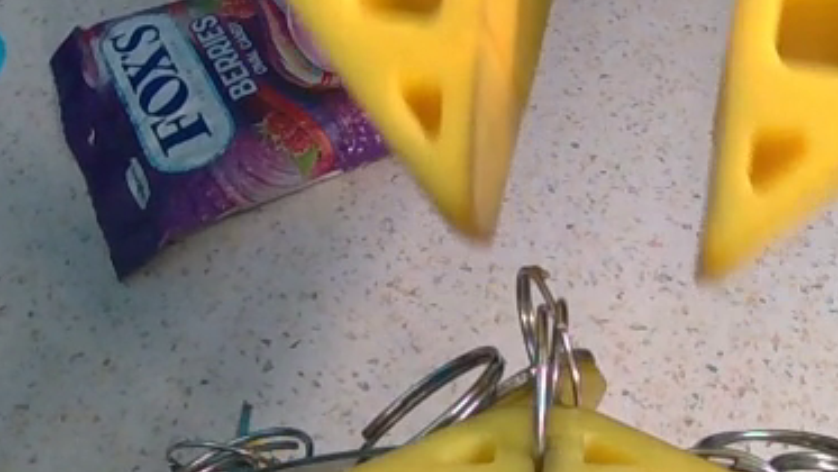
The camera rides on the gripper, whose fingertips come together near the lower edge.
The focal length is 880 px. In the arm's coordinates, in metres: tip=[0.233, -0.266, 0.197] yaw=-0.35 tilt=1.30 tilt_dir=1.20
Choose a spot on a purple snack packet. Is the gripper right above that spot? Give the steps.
Purple snack packet: pixel (225, 106)
Going straight down, the gripper lands: below the image
Gap right in the image ≈ -0.117 m
Gap up in the image ≈ 0.218 m
Image right, in the arm's axes = (cos(yaw), sin(yaw)) = (cos(-0.35), sin(-0.35)) = (0.939, -0.343)
Image up, in the arm's axes = (-sin(yaw), cos(yaw)) = (0.343, 0.939)
Move = gap right × image right + gap up × image up = -0.117 × (0.939, -0.343) + 0.218 × (0.343, 0.939) = (-0.035, 0.245) m
Goal = tip + move = (0.233, -0.266) + (-0.035, 0.245) = (0.198, -0.021) m
Length of the move = √((-0.035)² + 0.245²) = 0.247 m
Lined up (within 0.02 m)? 0.247 ≥ 0.02, so no
